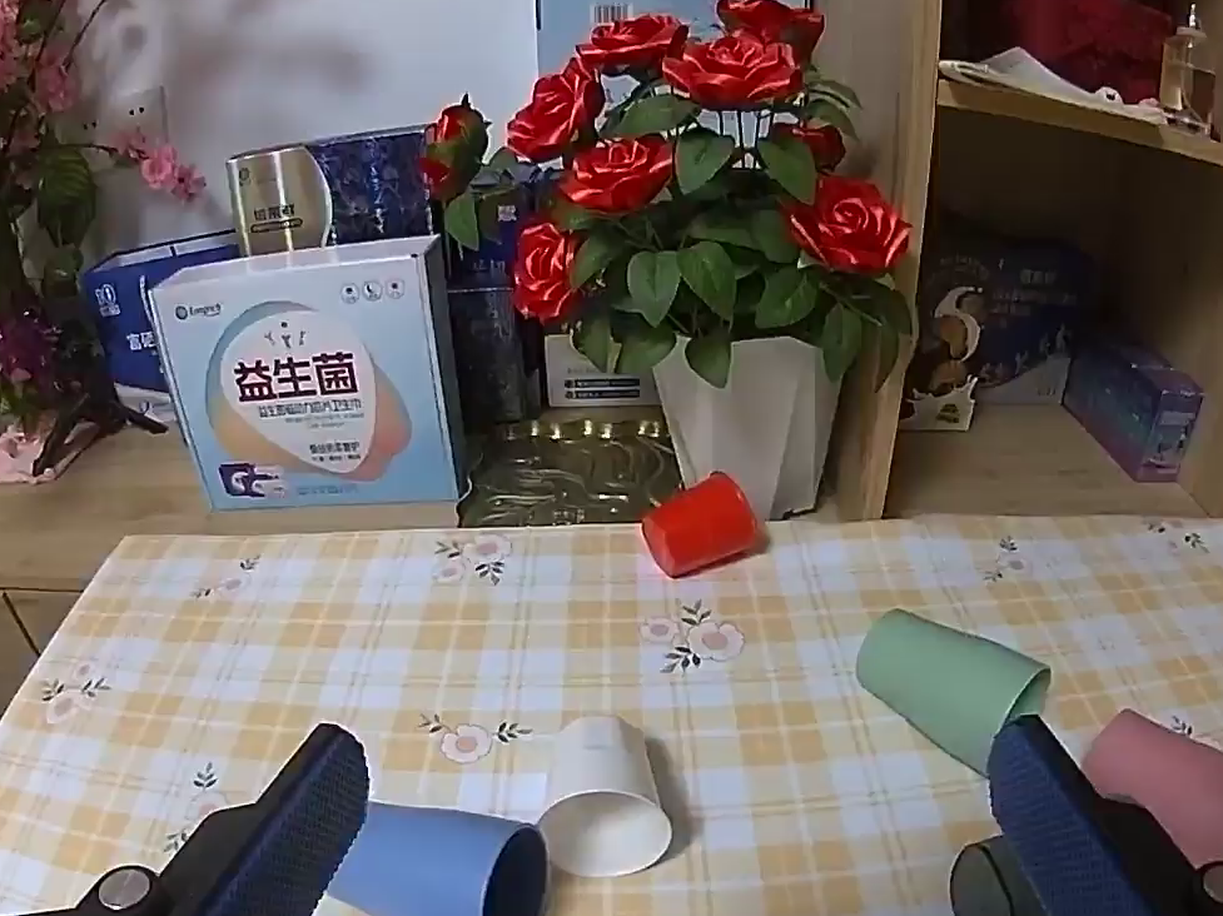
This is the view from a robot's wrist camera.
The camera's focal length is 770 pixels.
Benchmarked against the red cup at <704, 527>, is the white cup at <606, 821> farther or closer from the viewer's standpoint?
Closer
To bring the green cup at <946, 680> to the red cup at <704, 527>, should the robot move it toward the left or the right side of the image?
Left
To land on the green cup at <946, 680>, should the blue cup at <446, 877> move up or down on screen?
Up
Can you confirm whether the red cup at <704, 527> is narrower than 1 inch?
No
